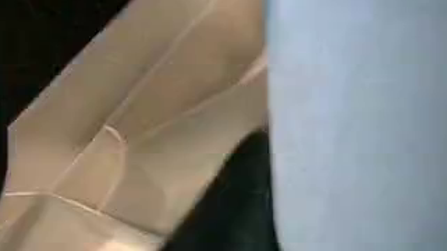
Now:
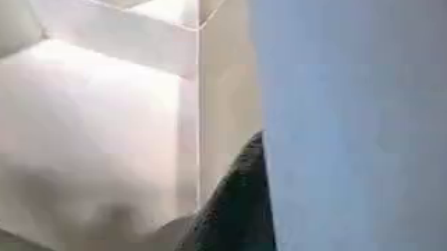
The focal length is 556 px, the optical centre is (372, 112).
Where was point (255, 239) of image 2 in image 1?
on the gripper
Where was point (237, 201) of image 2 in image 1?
on the gripper
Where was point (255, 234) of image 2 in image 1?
on the gripper
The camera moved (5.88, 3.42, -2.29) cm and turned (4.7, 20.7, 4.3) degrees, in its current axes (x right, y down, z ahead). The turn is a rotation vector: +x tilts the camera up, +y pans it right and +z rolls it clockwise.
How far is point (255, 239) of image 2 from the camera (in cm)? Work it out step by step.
Match in image 1: it moves with the camera, so can't triangulate
Estimated depth ≈ 7.3 cm
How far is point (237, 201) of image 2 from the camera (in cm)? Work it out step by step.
Match in image 1: it moves with the camera, so can't triangulate
Estimated depth ≈ 7.7 cm
